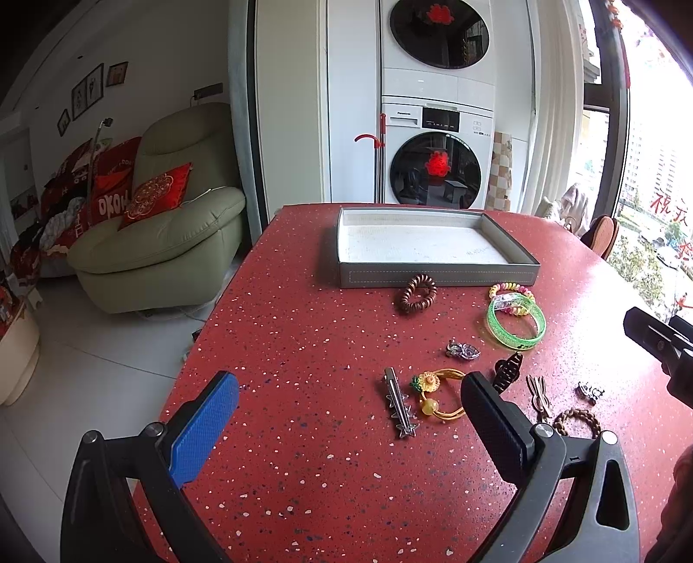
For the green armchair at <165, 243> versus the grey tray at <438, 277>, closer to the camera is the grey tray.
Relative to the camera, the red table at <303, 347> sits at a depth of 0.260 m.
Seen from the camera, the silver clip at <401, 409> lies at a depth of 0.192 m.
